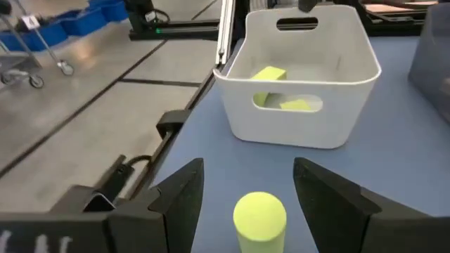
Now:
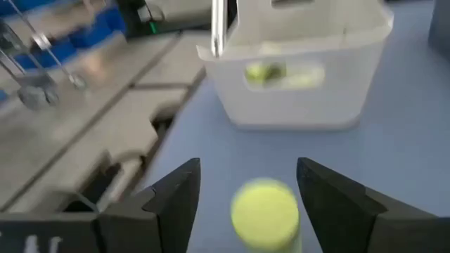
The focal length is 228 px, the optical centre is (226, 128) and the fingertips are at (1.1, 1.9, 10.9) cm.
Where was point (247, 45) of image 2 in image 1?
[250, 60]
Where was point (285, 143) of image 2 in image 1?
[281, 158]
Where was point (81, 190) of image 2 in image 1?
[99, 187]
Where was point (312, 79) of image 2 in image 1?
[311, 107]
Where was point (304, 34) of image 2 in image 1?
[304, 58]
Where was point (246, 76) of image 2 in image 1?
[253, 97]
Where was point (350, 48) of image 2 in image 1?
[345, 86]
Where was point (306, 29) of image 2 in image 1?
[305, 52]
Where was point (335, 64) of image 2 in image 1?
[331, 97]
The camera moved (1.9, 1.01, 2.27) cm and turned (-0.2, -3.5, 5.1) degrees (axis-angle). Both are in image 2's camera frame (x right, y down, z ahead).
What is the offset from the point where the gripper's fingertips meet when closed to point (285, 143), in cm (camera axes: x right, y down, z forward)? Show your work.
In image 1: (281, 158)
Lens distortion: small
With the camera's turn undone = (281, 158) rotated by (0.2, 3.5, -5.1) degrees = (298, 152)
Disparity in x = 298 - 285 = 13 px
Pixels from centre = 298 - 226 = 72 px
Depth = (focal length × move right - pixels from centre × move ahead) / disparity = (228 × 1.9 - 72 × 2.27) / 13 = (433.2 - 163.44) / 13 = 269.76 / 13 = 20.8 cm
Right of the camera = (x - centre x) × depth / focal length = (285 - 226) × 20.8 / 228 = 5.4 cm
Down from the camera = (y - centre y) × depth / focal length = (143 - 128) × 20.8 / 228 = 1.4 cm
Offset = (right, down, depth) - fingertips = (5.4, 1.4, 20.8) - (1.1, 1.9, 10.9) = (4.3, -0.5, 9.9) cm
Between the fingers? no
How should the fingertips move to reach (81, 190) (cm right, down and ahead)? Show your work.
In image 1: (99, 187)
Lens distortion: small
With the camera's turn undone = (99, 187) rotated by (0.2, 3.5, -5.1) degrees = (122, 194)
Disparity in x = 122 - 81 = 41 px
Pixels from centre = 122 - 226 = -104 px
Depth = (focal length × move right - pixels from centre × move ahead) / disparity = (228 × 1.9 - (-104) × 2.27) / 41 = (433.2 - (-236.08)) / 41 = 669.28 / 41 = 16.3 cm
Right of the camera = (x - centre x) × depth / focal length = (81 - 226) × 16.3 / 228 = -10.4 cm
Down from the camera = (y - centre y) × depth / focal length = (190 - 128) × 16.3 / 228 = 4.4 cm
Offset = (right, down, depth) - fingertips = (-10.4, 4.4, 16.3) - (1.1, 1.9, 10.9) = (-11.5, 2.5, 5.4) cm
Between the fingers? no
